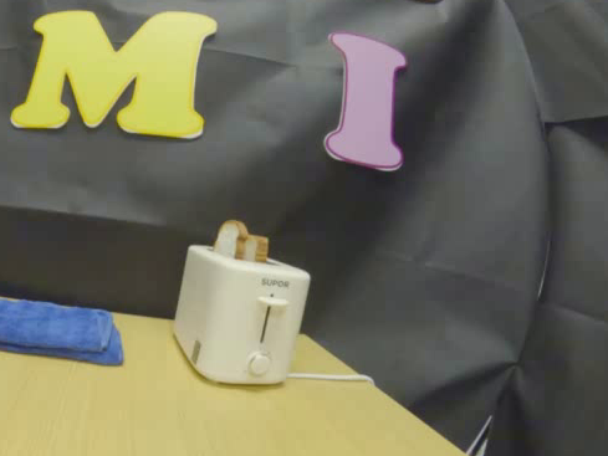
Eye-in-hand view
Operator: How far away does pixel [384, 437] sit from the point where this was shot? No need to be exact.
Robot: about 0.39 m
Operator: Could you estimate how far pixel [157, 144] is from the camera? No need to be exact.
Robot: about 0.63 m
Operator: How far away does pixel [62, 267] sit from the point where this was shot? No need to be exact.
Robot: about 0.59 m
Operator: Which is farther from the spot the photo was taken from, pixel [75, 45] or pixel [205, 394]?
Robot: pixel [75, 45]
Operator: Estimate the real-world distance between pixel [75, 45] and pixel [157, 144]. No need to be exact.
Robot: about 0.28 m
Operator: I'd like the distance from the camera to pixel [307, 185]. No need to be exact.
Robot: about 0.68 m
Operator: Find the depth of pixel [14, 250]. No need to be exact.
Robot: about 0.57 m
